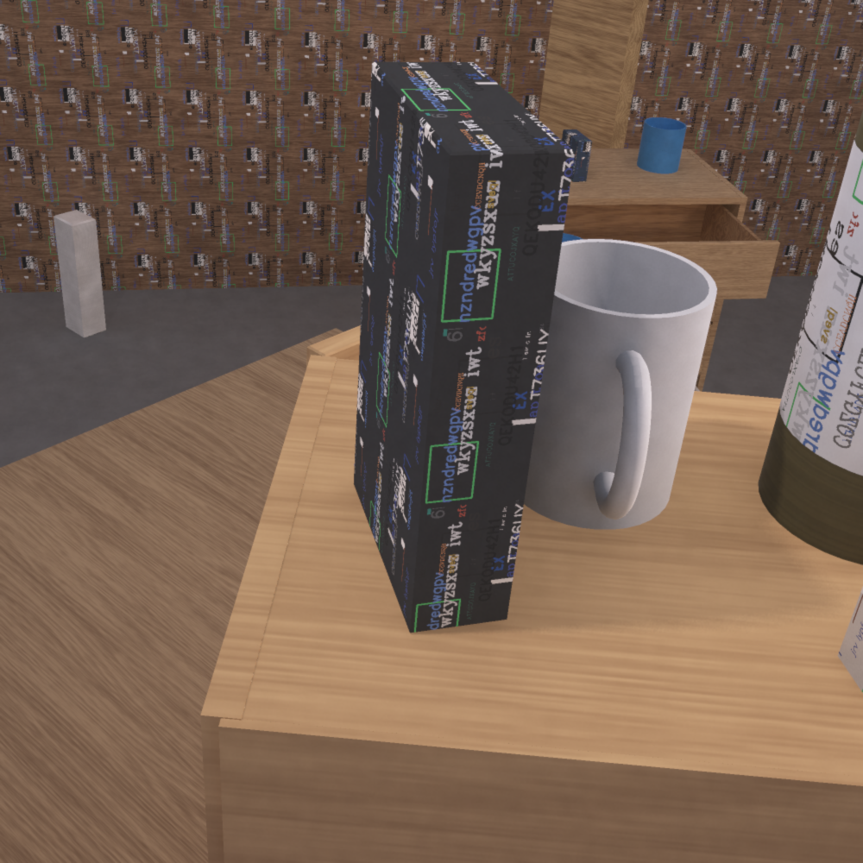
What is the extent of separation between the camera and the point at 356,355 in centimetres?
58.2

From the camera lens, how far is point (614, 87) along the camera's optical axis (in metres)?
2.73

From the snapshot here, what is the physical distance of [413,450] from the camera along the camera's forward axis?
1.207 feet

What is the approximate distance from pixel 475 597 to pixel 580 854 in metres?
0.09

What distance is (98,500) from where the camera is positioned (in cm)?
118.8

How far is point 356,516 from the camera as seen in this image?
17.80 inches

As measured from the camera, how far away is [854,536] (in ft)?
1.46

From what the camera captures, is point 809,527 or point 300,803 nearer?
point 300,803

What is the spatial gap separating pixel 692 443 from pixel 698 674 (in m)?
0.15

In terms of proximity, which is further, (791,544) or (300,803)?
(791,544)

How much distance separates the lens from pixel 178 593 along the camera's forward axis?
107.3cm

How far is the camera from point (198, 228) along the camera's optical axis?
315.8cm

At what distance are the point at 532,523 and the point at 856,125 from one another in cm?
335.1

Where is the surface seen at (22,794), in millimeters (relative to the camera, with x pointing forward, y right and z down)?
(865, -317, 282)

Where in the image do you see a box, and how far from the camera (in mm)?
[453,331], 333 mm

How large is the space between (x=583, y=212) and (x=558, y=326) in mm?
1965

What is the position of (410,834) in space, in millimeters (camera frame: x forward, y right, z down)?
(377, -7, 136)

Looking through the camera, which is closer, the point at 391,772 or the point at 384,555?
the point at 391,772
